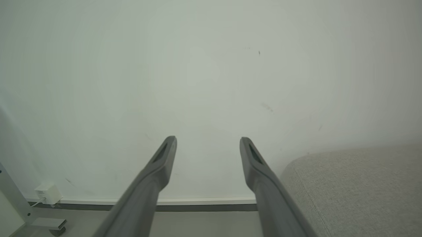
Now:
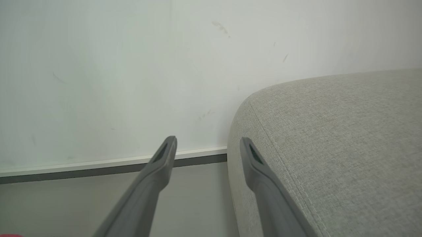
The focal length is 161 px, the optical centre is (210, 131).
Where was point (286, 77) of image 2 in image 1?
[319, 143]
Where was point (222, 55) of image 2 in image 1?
[266, 128]
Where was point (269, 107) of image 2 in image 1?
[307, 177]
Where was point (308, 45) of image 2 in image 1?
[336, 119]
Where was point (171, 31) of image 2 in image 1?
[231, 113]
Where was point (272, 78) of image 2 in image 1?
[307, 143]
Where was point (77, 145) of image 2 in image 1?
hidden
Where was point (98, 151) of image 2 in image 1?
[163, 192]
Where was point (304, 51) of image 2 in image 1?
[334, 124]
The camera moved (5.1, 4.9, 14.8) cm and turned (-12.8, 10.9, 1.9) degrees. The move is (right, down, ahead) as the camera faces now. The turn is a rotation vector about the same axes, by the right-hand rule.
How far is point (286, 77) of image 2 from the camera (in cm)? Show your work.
Match in image 1: (319, 143)
Lens distortion: small
Corrected for the turn = (319, 143) rotated by (12.8, -10.9, -1.9) degrees = (280, 104)
Parallax in y = 104 − 77 = 27 px
Pixels from centre = 104 − 131 = -27 px
Depth = (focal length × move down − pixels from centre × move ahead) / parallax = (161 × 4.9 − (-27) × 14.8) / 27 = (788.9 − (-399.6)) / 27 = 1188.5 / 27 = 44.0 cm
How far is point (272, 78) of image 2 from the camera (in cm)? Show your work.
Match in image 1: (307, 143)
Lens distortion: small
Corrected for the turn = (307, 143) rotated by (12.8, -10.9, -1.9) degrees = (270, 105)
Parallax in y = 105 − 78 = 27 px
Pixels from centre = 105 − 131 = -26 px
Depth = (focal length × move down − pixels from centre × move ahead) / parallax = (161 × 4.9 − (-26) × 14.8) / 27 = (788.9 − (-384.8)) / 27 = 1173.7 / 27 = 43.5 cm
